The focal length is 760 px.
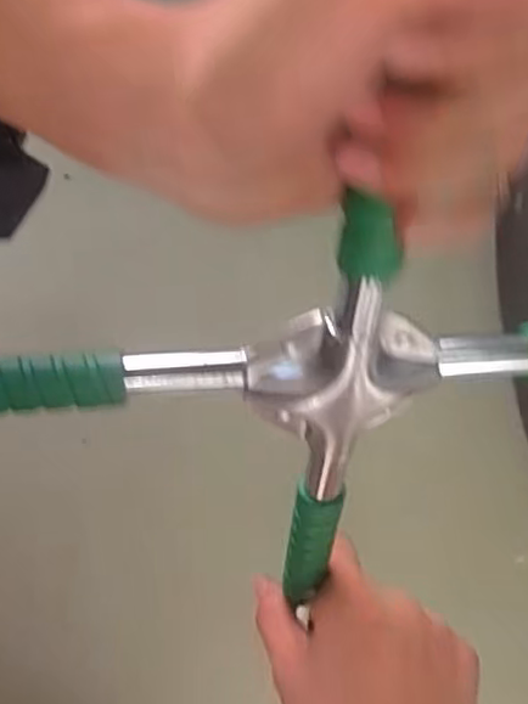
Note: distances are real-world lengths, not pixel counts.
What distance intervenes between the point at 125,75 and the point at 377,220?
0.265 ft

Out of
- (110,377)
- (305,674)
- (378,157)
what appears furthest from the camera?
(305,674)

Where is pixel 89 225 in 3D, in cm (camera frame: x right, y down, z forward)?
(-15.5, -11.3, 65.3)

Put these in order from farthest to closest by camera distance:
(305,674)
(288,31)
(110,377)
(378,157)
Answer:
(305,674) > (110,377) > (378,157) > (288,31)

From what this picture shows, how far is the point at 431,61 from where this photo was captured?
0.165 meters

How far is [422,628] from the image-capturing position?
36.5 cm

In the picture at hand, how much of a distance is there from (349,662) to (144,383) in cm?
16.9

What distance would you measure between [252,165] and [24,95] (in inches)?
2.87

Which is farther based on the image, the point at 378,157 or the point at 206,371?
the point at 206,371

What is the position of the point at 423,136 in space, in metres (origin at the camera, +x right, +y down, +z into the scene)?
(0.036, -0.050, 0.178)

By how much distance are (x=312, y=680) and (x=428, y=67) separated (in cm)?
28.3

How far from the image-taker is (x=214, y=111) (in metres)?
0.165

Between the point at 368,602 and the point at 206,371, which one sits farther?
the point at 368,602

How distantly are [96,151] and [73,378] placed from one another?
96 mm

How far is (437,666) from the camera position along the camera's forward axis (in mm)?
357

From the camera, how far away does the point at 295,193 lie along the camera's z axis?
0.200 m

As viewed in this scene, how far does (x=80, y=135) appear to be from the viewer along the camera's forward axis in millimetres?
201

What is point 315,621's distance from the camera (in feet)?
1.213

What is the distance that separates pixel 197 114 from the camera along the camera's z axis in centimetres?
16.8

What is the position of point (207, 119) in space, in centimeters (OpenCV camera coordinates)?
(-1.3, -5.3, 16.8)

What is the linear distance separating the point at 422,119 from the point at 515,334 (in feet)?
0.448

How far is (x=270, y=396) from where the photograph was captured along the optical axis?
279 millimetres

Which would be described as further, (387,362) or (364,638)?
(364,638)
